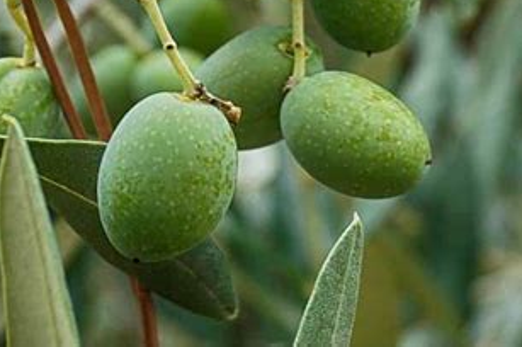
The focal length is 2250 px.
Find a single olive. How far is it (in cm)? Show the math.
Pixel: (165, 177)
Opposite edges: (135, 259), (196, 101)
Apparent span = √((196 − 135)² + (259 − 101)²) = 169 px
Actual span ≈ 2.1 cm
Depth = focal length × actual span ÷ apparent span = 2250 × 2.1 ÷ 169 = 28.0 cm
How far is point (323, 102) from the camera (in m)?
0.295
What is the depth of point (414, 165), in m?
0.298
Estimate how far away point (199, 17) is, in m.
0.409
